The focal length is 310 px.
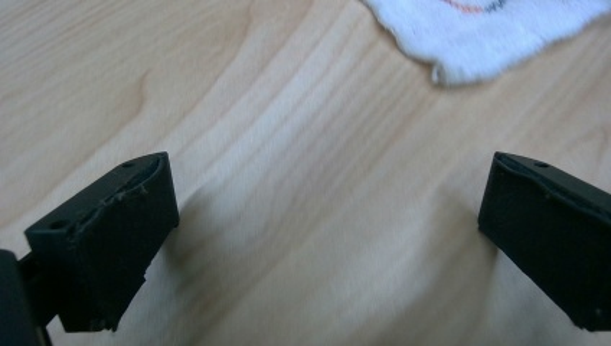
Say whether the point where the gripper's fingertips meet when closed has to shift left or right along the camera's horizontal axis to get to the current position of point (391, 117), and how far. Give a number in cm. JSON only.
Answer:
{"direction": "right", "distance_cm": 2.0}

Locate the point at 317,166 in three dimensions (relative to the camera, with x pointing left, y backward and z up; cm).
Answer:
(-0.4, -10.3, 0.2)

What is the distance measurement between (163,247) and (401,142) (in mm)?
83

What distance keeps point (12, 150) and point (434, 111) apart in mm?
145

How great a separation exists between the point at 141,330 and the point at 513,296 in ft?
0.341

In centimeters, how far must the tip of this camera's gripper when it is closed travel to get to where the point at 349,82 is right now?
3.6

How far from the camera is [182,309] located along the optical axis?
0.087m

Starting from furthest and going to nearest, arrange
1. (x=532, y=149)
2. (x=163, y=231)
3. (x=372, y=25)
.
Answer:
(x=372, y=25) → (x=532, y=149) → (x=163, y=231)

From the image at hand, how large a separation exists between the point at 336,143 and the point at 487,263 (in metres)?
0.058

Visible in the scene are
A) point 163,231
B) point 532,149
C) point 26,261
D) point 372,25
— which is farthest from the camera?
point 372,25

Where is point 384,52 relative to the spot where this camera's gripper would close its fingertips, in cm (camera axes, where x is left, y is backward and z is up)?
(-2.0, -0.9, 4.9)

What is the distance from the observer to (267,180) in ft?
0.331

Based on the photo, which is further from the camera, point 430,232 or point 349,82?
point 349,82

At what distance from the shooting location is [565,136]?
0.353ft

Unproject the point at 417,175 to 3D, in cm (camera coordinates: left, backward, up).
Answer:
(-3.6, -10.2, -0.1)

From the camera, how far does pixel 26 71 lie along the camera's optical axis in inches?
4.59

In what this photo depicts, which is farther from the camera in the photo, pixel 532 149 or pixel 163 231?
pixel 532 149

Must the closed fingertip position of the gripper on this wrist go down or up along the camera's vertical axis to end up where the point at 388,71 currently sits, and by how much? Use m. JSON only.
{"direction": "up", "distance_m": 0.040}

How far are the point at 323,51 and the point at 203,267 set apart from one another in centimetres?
8.8

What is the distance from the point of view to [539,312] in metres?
0.087

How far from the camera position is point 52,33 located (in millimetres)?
124

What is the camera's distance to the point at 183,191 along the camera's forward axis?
0.326 ft

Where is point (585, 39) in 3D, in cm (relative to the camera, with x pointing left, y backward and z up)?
(-11.2, -12.4, 5.3)

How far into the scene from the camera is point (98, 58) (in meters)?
0.119

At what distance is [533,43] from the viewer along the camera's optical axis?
4.84 inches

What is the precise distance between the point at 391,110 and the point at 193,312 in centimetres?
9.0

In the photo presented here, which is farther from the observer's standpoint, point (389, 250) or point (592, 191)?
point (389, 250)
